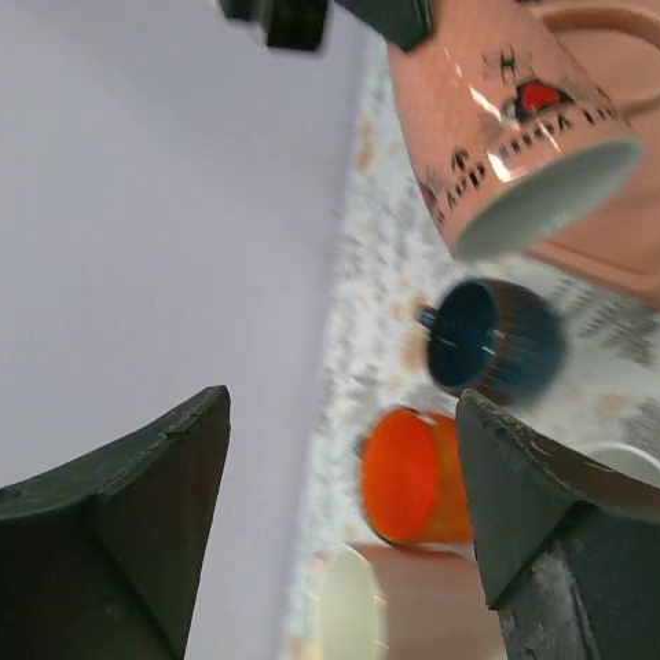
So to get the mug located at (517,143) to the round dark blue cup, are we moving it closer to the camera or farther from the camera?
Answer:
farther
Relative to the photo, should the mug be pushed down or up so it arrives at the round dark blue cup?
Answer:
down
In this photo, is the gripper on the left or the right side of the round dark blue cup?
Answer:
left
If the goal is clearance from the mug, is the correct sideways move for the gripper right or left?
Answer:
left
